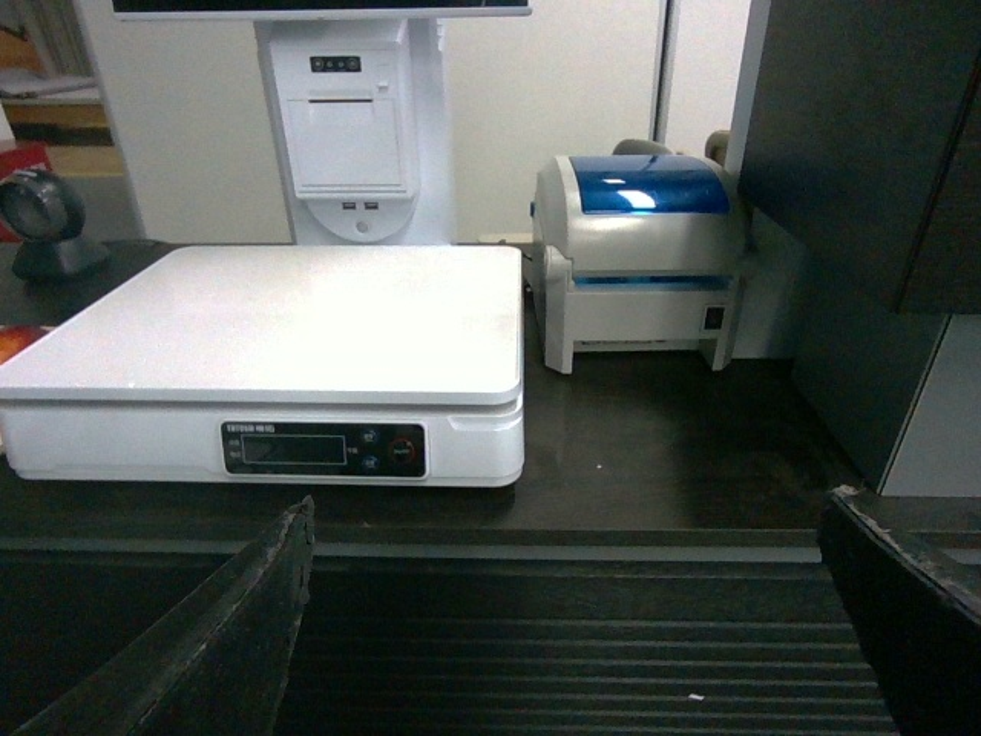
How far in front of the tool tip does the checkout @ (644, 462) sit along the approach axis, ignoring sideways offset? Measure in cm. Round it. Looks like 30 cm.
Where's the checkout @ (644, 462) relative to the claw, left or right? Pretty sure it's right.
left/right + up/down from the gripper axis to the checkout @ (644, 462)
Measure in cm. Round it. Go 10 cm right and 22 cm down.
